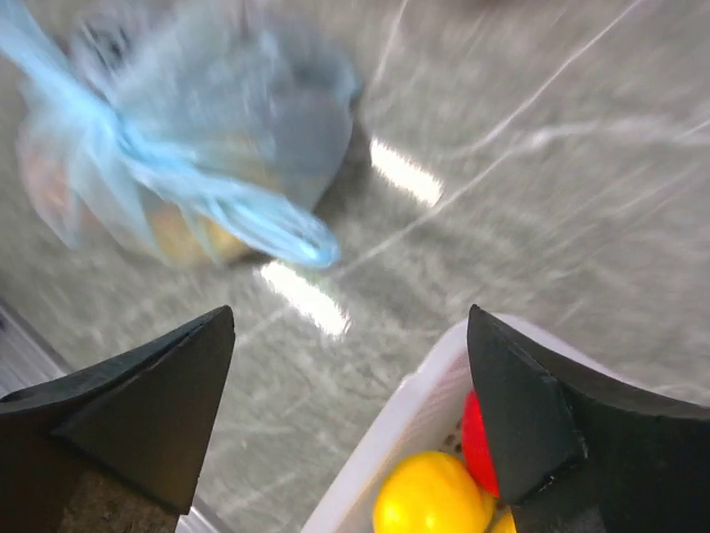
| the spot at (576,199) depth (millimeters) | 322 |
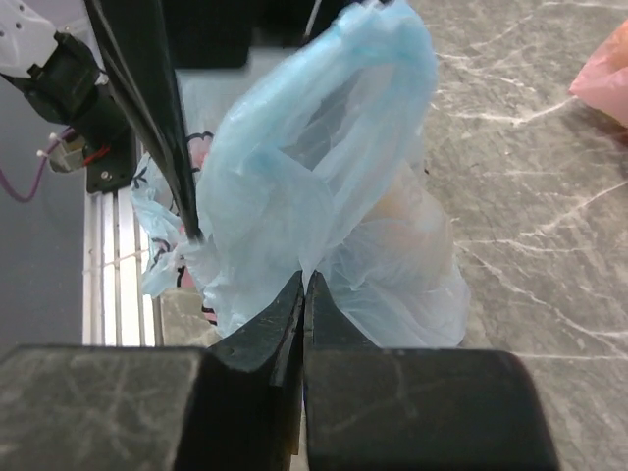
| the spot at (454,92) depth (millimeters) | 455 |
